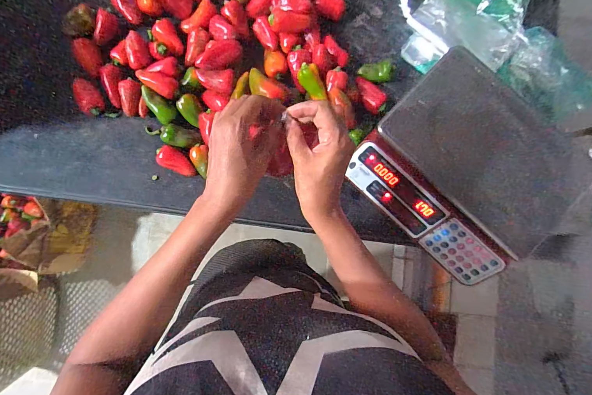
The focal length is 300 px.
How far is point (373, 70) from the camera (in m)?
0.617
